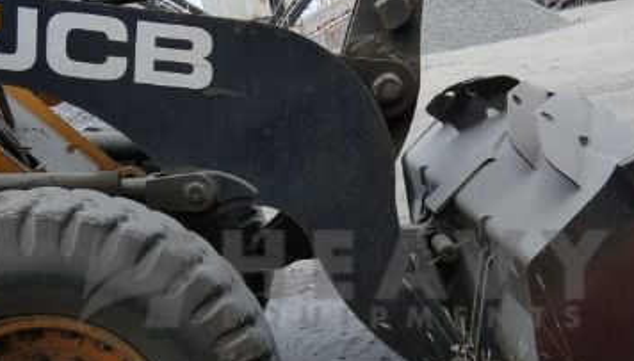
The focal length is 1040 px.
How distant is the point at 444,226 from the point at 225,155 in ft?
3.36

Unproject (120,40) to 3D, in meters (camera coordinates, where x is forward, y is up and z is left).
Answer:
(2.98, 0.40, 0.56)

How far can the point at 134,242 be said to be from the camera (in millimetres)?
2627

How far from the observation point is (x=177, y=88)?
3.01m

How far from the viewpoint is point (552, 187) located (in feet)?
9.96

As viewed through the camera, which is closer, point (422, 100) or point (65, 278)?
point (65, 278)

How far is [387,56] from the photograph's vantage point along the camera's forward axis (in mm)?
3514

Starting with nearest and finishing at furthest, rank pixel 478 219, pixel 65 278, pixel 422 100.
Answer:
pixel 65 278
pixel 478 219
pixel 422 100

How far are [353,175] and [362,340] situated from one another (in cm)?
184

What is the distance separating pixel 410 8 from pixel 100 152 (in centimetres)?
147

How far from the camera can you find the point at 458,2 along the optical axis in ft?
88.7

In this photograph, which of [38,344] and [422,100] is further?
[422,100]

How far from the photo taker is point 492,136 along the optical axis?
12.8ft

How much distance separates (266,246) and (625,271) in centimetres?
133

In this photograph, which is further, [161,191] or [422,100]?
[422,100]

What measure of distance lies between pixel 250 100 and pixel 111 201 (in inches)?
21.1

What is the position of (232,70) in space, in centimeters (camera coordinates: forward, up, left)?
(301, 32, 24)

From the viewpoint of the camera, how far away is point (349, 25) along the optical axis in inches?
139

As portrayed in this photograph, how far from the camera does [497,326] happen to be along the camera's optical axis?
3.08 metres

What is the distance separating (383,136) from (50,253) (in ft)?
3.39

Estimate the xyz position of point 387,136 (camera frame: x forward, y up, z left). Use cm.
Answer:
(309, 13, -21)

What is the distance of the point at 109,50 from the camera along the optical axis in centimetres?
299

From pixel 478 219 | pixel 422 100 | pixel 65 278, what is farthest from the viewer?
pixel 422 100
